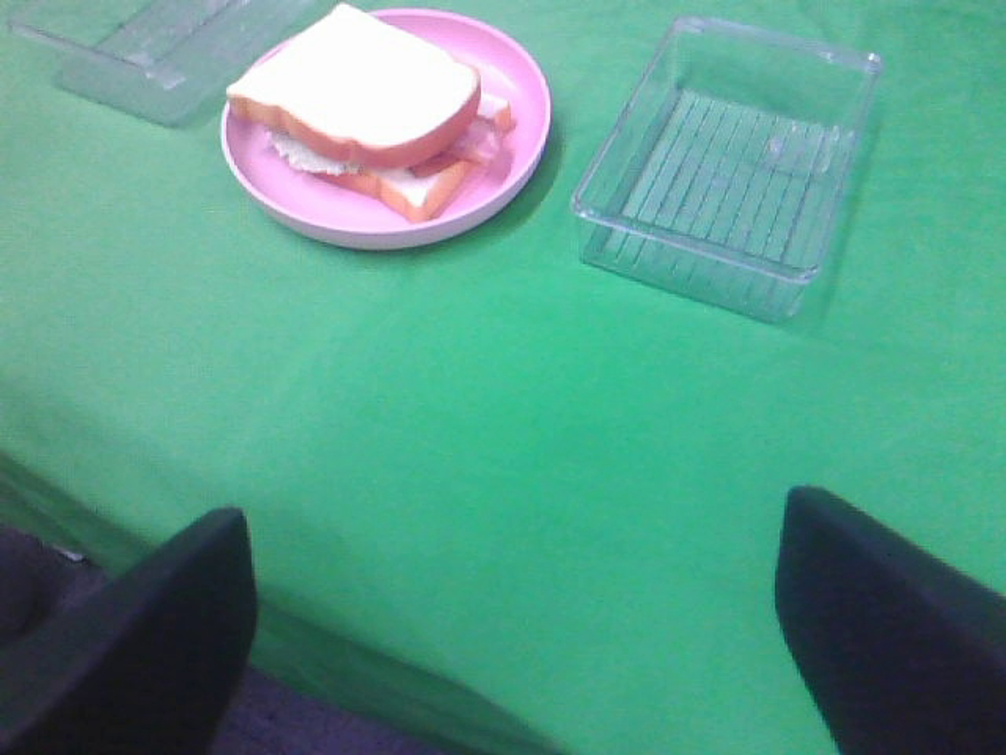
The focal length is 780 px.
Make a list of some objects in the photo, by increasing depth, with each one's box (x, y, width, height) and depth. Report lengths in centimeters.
1. sandwich: [226, 3, 288, 219]; 46.4 cm
2. pink plate: [222, 8, 330, 242]; 48.0 cm
3. clear plastic basket: [572, 17, 310, 304]; 49.3 cm
4. clear plastic basket: [8, 0, 308, 124]; 57.0 cm

